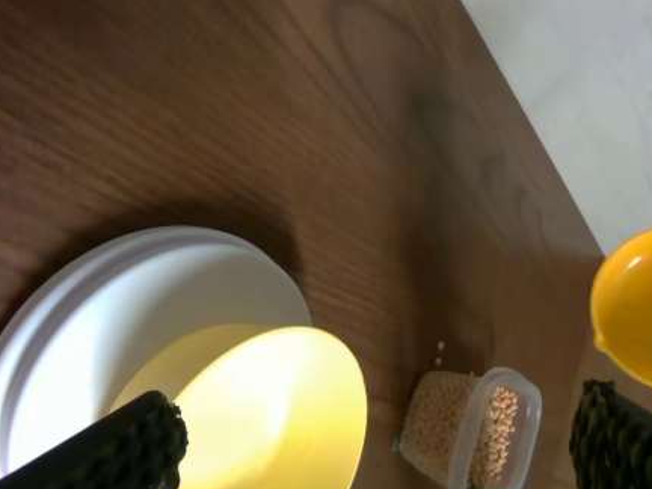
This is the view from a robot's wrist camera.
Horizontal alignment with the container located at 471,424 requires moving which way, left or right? right
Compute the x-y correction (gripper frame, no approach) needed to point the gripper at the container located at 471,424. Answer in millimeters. 71 right / 220 down
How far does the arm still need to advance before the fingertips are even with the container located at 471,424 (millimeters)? 209
